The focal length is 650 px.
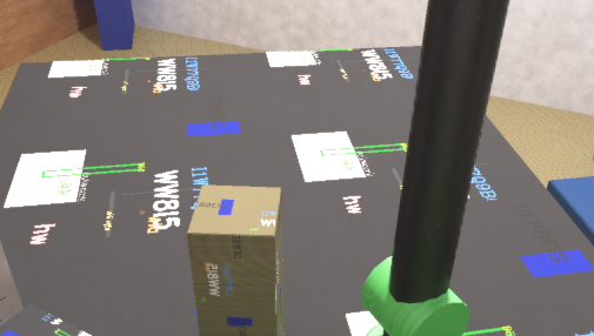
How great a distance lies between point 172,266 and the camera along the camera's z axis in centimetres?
77.2

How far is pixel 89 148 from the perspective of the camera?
99.6 centimetres

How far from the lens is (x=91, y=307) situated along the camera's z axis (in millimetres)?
716

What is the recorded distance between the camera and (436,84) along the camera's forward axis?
1.456 ft

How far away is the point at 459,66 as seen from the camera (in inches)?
16.94

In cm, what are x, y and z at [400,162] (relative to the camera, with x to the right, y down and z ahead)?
(15.6, -0.8, 96.7)

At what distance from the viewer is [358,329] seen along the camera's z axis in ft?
2.244

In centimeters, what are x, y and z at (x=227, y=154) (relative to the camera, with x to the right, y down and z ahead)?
(-10.3, -2.0, 98.4)

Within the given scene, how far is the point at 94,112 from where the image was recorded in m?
1.092

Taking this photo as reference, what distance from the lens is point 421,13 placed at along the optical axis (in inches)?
112.35

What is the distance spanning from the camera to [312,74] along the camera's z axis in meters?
1.225
